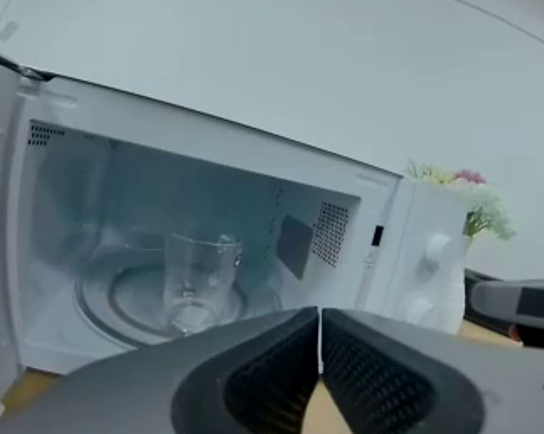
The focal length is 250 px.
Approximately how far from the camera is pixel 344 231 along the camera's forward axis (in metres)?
0.26

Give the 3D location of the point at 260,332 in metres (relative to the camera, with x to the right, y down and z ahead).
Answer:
(-0.005, 0.042, 0.091)

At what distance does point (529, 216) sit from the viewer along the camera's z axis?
0.92 meters

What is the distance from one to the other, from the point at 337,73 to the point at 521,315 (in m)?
1.14

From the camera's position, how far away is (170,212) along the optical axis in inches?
17.18

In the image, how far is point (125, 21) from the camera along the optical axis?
110.0cm

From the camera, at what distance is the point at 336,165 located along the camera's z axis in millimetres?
217

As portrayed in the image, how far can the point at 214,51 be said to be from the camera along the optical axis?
1.05 m

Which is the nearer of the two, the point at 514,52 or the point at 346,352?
the point at 346,352

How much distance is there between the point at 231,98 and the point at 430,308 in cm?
109.6

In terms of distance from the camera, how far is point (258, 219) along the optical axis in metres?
0.47

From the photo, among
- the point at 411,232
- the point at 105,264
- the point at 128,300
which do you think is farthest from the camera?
the point at 105,264

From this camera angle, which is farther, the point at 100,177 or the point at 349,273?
the point at 100,177

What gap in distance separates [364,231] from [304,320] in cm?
16.7

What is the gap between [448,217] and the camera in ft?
0.78

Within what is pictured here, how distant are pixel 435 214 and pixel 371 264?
8.7cm

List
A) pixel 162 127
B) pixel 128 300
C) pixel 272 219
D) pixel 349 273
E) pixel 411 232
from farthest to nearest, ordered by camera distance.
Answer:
1. pixel 272 219
2. pixel 128 300
3. pixel 349 273
4. pixel 411 232
5. pixel 162 127

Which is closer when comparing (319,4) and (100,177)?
(100,177)

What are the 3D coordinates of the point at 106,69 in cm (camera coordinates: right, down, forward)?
(-91.3, -74.4, 114.0)

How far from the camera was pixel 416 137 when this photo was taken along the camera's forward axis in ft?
3.17

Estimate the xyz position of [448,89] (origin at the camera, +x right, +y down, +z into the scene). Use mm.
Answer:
(819, -591, 915)

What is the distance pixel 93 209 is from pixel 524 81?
1.82 m

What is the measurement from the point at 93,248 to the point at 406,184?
440 mm
